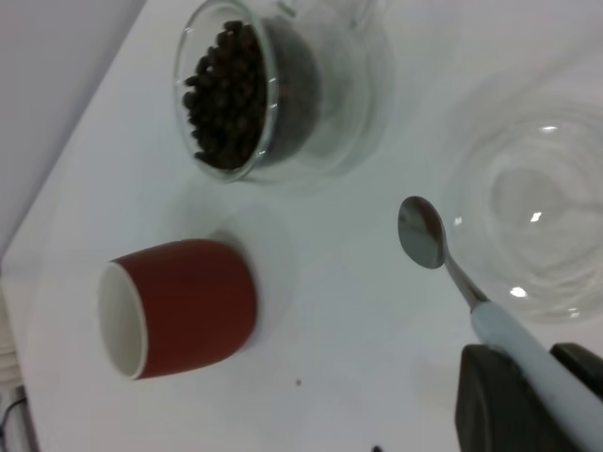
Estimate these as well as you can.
Which is further off, the red cup or the handle at pixel x=575, y=407?
[A] the handle [B] the red cup

[B] the red cup

Edge to edge, how wide is the red cup?
[A] 5.5 cm [B] 11.2 cm [C] 2.7 cm [D] 22.8 cm

[B] 11.2 cm

